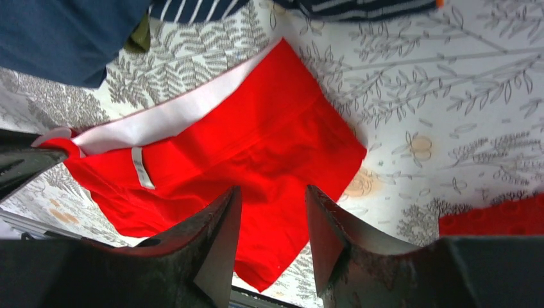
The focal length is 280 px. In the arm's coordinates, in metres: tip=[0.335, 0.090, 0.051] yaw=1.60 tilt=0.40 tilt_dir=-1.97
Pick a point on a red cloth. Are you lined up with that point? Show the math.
Red cloth: pixel (272, 144)
Where the gripper would land: (296, 146)
Error right in the picture ≈ -0.017 m
Error up in the picture ≈ -0.003 m
Picture right, in the arm's axes = (cos(yaw), sin(yaw)) = (cos(1.60), sin(1.60)) = (-0.029, 1.000)
Picture up, in the arm's axes = (-sin(yaw), cos(yaw)) = (-1.000, -0.029)
Move = error right × picture right + error up × picture up = -0.017 × (-0.029, 1.000) + (-0.003) × (-1.000, -0.029) = (0.003, -0.017) m
Goal = tip + move = (0.335, 0.090) + (0.003, -0.017) = (0.338, 0.073) m
Distance to move = √(0.003² + (-0.017)²) = 0.017 m
Lined up (within 0.02 m)? 0.017 < 0.02, so yes
